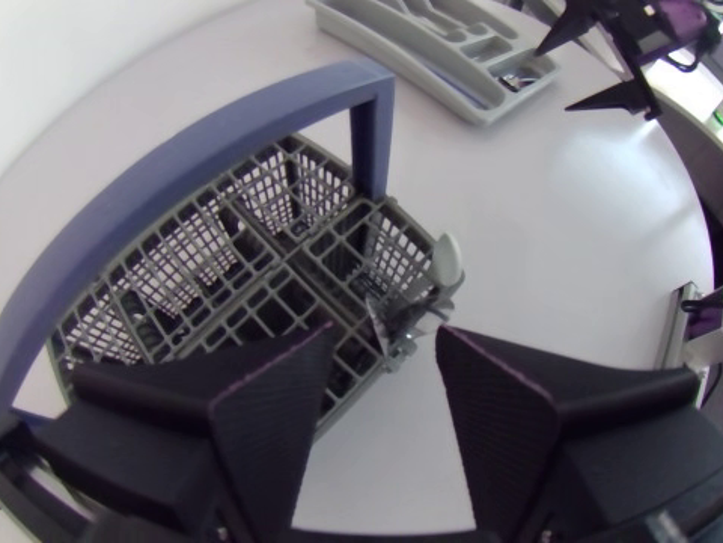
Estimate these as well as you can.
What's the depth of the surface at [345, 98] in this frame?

0.099 m

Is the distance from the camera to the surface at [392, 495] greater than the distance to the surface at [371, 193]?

yes

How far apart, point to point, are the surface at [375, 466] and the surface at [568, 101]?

0.590 m

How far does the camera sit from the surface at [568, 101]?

0.446 m

